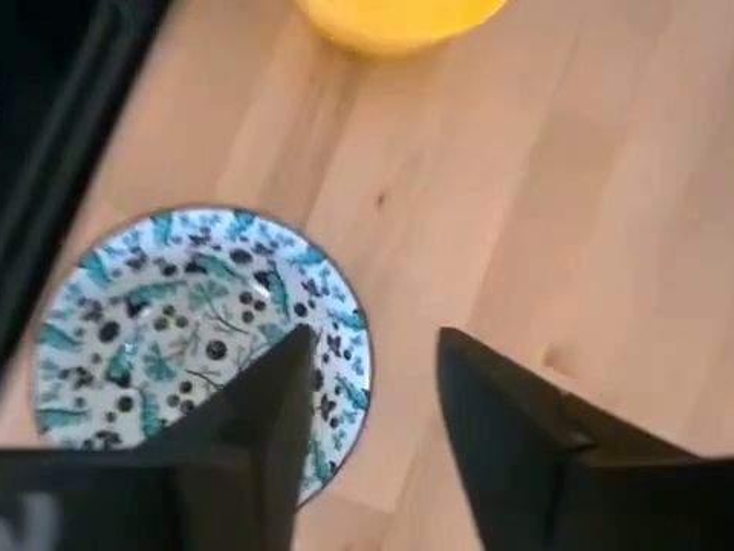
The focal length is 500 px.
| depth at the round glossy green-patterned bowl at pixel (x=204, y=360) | 20.5 centimetres |
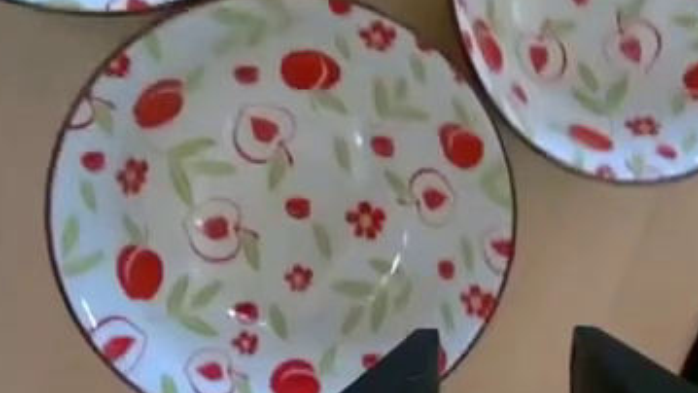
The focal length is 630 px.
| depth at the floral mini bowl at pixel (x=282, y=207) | 21.9 centimetres |
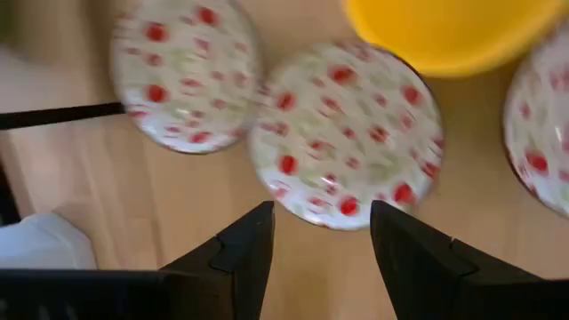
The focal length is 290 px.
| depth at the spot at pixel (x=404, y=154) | 19.2 centimetres |
